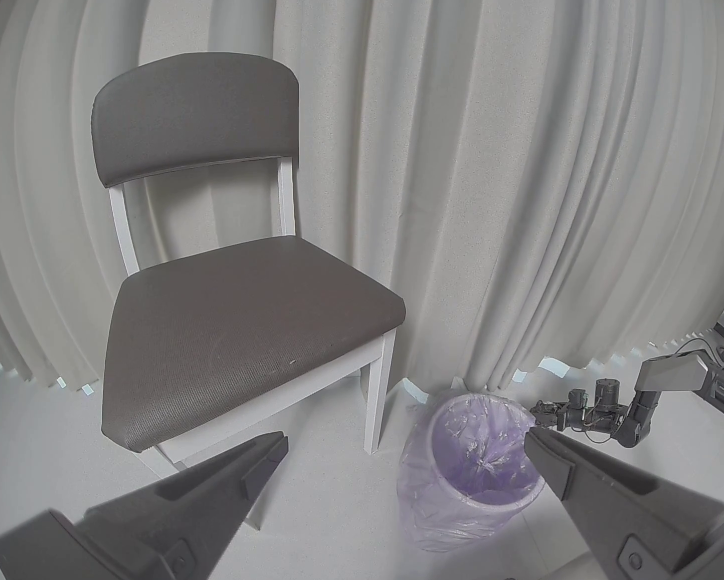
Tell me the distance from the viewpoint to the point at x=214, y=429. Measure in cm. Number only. 23.8
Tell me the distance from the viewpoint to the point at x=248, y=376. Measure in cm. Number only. 23.9
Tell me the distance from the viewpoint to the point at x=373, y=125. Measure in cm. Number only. 42.8
